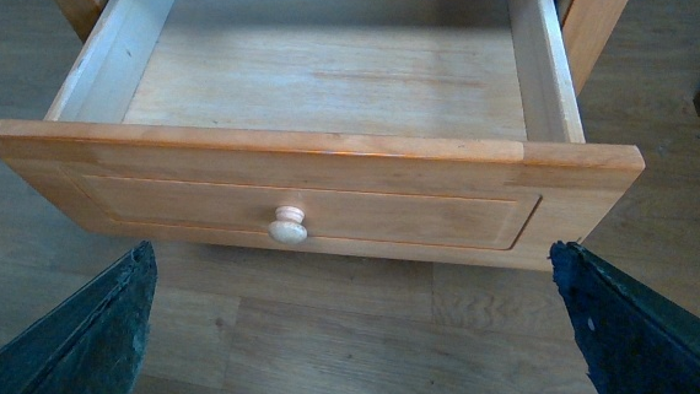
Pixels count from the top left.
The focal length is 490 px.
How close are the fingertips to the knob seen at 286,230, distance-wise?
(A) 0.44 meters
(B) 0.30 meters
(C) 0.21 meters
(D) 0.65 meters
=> (C)
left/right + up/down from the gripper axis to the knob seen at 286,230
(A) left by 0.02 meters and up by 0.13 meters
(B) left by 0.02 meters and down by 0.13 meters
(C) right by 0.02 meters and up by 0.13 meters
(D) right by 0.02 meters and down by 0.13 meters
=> (B)
